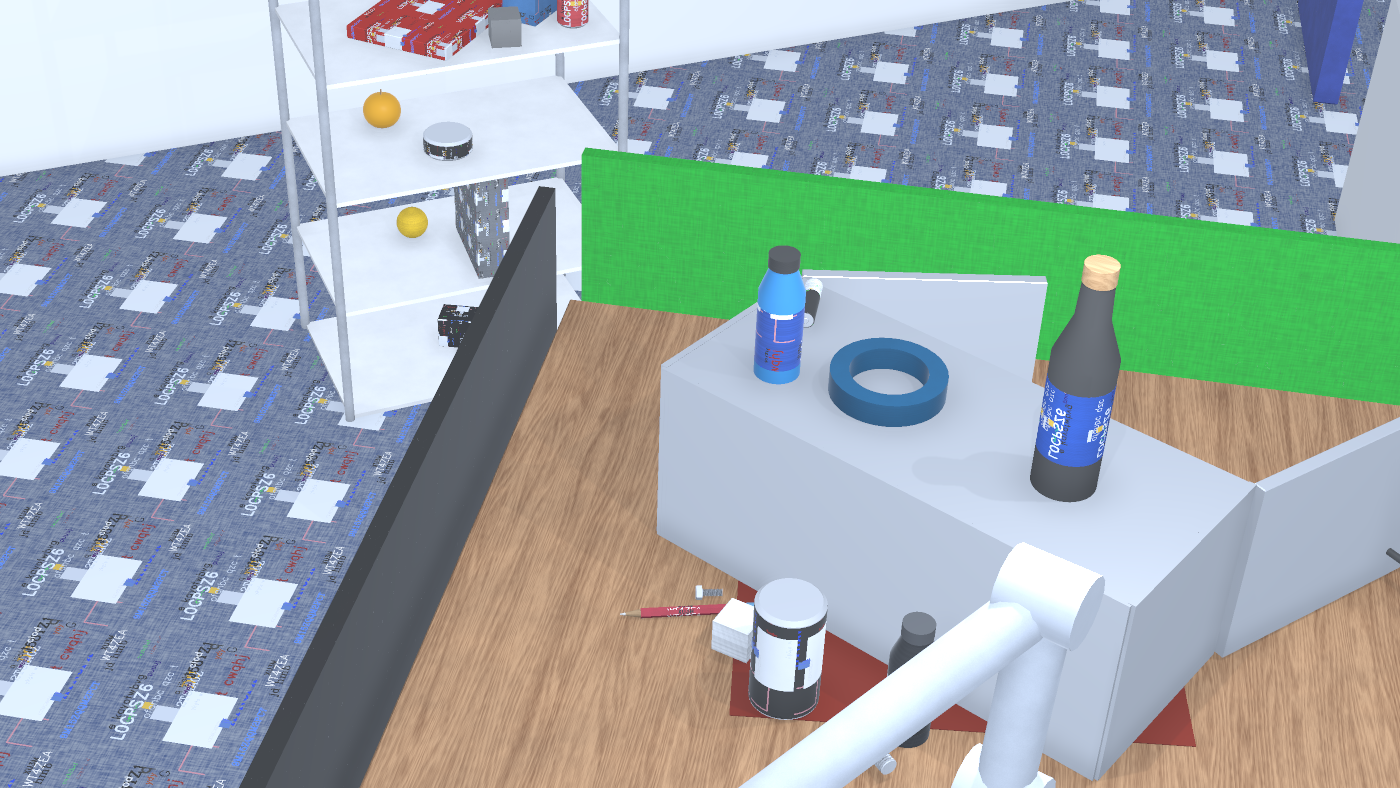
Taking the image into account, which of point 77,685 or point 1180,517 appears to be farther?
point 77,685

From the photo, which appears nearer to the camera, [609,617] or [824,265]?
[609,617]

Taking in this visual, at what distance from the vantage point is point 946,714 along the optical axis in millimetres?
1826

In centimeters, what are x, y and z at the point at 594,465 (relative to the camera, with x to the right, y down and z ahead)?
(-11.3, 7.7, 211.3)

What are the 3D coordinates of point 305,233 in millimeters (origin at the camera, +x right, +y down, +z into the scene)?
(-719, -292, 3587)

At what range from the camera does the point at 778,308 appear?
183.5 cm

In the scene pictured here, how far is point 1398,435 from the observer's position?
1866 millimetres

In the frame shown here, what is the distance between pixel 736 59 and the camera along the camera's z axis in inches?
185.97

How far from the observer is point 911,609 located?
1821 mm

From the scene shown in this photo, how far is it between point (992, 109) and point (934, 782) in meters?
3.012

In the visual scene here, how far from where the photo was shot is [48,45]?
404.2cm

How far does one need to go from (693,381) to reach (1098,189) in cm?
257.8

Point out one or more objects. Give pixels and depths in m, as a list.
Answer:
- pencil (677, 611): 1.917 m

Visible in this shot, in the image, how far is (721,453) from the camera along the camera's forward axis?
1.899m

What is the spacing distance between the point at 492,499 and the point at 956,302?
0.528 metres

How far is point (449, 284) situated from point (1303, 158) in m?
2.059

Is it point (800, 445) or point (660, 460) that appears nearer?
point (800, 445)

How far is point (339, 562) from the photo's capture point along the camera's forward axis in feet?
10.486
